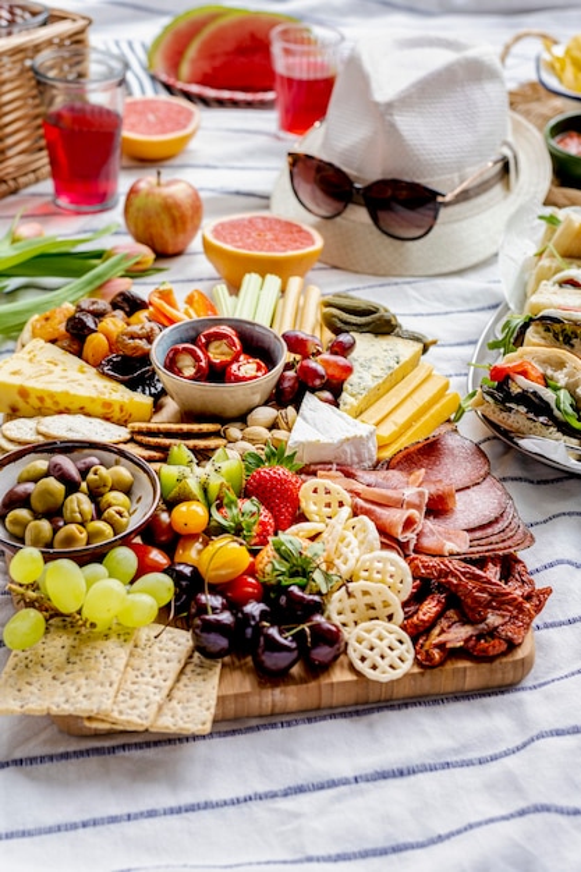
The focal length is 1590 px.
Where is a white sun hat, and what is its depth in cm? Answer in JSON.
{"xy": [427, 146], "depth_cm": 142.6}
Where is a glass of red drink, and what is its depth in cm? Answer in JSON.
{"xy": [82, 124], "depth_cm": 146.7}
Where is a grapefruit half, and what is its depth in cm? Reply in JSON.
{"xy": [261, 247], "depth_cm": 138.7}
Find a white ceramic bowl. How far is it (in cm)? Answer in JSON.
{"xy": [220, 392], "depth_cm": 117.7}
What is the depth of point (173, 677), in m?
1.011
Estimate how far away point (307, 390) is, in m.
1.214
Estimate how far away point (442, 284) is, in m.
1.435
